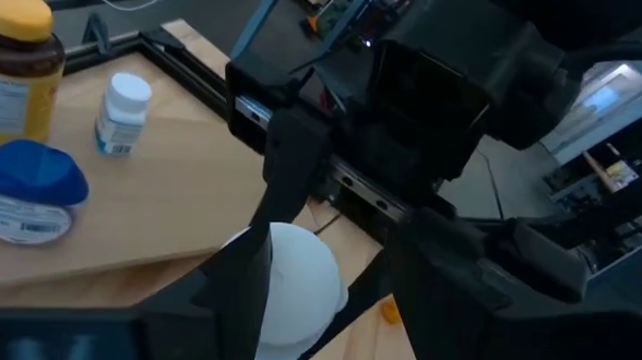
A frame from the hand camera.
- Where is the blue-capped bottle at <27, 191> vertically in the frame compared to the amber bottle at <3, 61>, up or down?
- down
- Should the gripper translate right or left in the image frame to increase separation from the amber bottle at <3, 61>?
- right
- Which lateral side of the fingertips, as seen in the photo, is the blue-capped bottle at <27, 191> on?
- left
